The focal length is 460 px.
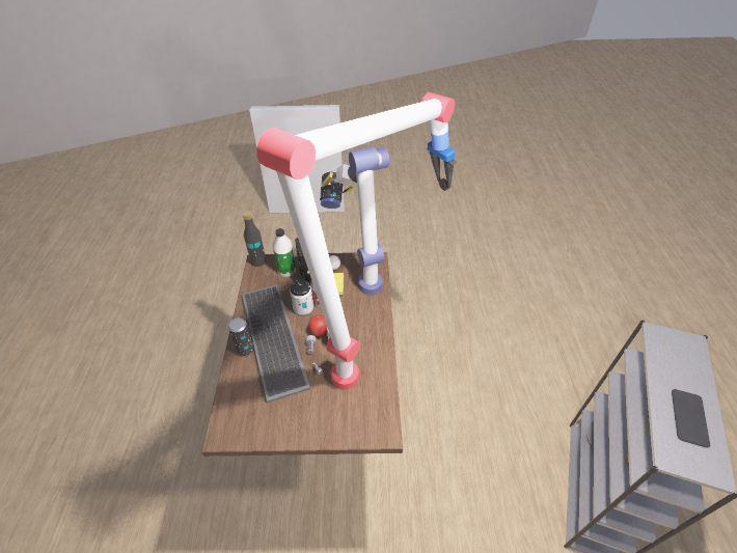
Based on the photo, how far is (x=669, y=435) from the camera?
4.150 ft

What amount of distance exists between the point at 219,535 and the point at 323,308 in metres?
1.25

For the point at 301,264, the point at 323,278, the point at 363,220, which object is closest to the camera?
the point at 323,278

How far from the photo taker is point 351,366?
132.1cm

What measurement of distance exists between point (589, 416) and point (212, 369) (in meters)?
1.73

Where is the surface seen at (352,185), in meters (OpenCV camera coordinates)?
(-0.061, -0.333, 1.653)

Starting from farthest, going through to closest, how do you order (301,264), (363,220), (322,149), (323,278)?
(301,264)
(363,220)
(323,278)
(322,149)

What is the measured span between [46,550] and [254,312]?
4.117 ft

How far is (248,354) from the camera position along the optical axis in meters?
1.43

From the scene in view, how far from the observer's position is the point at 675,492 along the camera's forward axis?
1.31m

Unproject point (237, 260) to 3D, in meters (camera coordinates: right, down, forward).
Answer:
(-0.812, -0.097, 2.796)

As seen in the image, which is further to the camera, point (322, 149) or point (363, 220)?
point (363, 220)

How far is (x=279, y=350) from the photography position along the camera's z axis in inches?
56.31

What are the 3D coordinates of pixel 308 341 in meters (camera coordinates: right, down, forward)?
(-0.190, 0.206, 1.445)

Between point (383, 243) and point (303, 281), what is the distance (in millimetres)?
1457

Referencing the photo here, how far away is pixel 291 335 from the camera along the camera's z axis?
4.830 ft

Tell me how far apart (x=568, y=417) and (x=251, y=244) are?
159.5 centimetres

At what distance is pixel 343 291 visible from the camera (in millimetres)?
1610

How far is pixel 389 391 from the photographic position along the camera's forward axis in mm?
1353

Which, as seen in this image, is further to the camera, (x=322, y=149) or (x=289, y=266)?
(x=289, y=266)

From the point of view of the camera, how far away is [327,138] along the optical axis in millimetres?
775

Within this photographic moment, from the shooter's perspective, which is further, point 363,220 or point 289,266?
point 289,266

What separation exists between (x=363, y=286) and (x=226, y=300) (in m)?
1.27
